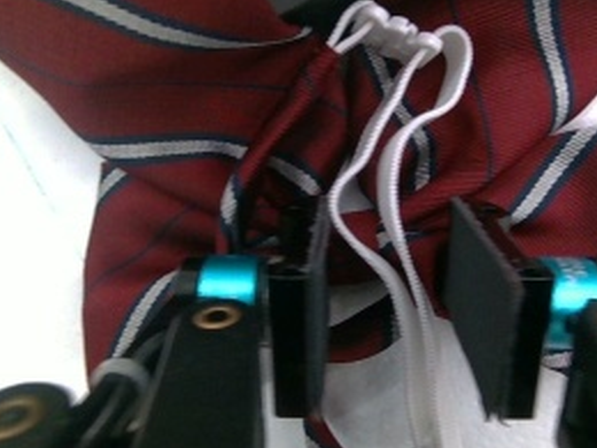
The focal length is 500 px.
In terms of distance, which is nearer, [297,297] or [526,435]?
[297,297]

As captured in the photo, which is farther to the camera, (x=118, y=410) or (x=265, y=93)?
(x=265, y=93)

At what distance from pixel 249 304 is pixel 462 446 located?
8.3 centimetres

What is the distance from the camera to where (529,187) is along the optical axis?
0.363 ft

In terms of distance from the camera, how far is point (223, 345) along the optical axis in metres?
0.065

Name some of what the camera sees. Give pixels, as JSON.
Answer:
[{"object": "dark-red striped fabric bow tie", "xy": [198, 99]}]

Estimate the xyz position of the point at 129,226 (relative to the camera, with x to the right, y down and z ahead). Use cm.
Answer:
(-3.8, 0.0, 11.6)

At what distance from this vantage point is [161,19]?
88 mm

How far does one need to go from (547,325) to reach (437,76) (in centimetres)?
5.7

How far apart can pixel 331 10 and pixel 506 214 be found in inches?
2.13

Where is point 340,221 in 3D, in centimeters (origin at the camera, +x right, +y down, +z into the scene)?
(0.8, 0.0, 8.9)

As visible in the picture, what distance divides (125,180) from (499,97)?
8.5 centimetres

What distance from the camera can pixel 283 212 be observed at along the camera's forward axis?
0.300ft

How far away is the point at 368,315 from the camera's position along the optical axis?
0.094m

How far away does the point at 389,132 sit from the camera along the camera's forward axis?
10.2 centimetres

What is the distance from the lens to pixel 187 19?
87 millimetres

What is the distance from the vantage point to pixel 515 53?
0.102 meters

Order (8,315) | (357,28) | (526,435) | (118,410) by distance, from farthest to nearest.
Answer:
(8,315) → (526,435) → (357,28) → (118,410)
